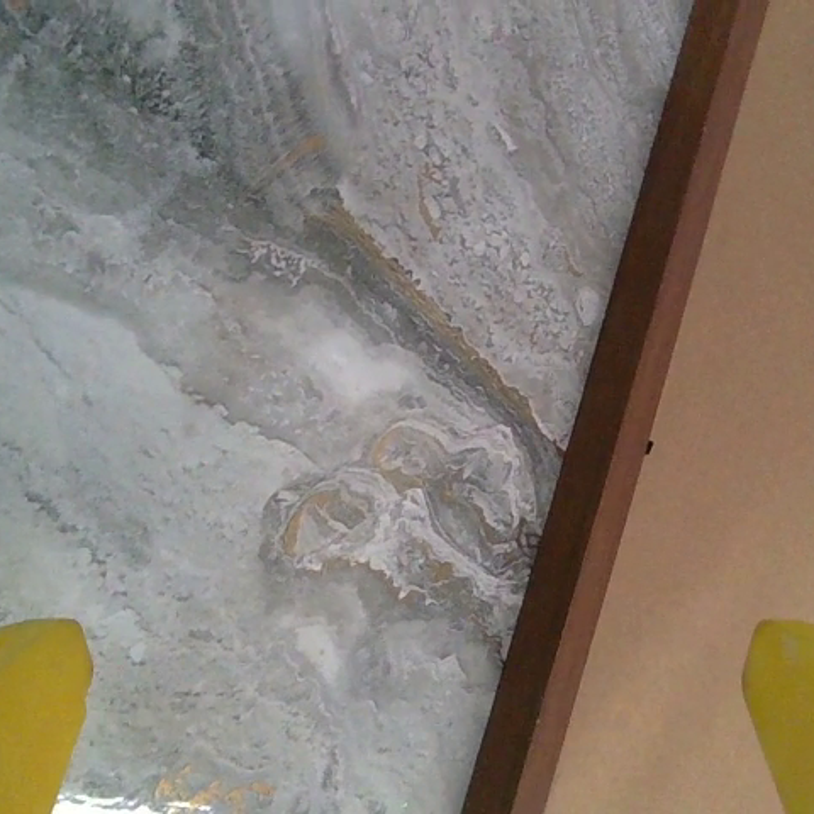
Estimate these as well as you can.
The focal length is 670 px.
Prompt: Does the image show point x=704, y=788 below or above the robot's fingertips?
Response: Below

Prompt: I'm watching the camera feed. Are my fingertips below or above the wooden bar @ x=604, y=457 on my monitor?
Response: Below

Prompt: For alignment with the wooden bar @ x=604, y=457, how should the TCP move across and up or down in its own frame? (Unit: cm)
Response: Right: 5.2 cm; down: 2.0 cm

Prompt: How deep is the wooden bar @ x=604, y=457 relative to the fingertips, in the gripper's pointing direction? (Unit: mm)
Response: Approx. 93 mm

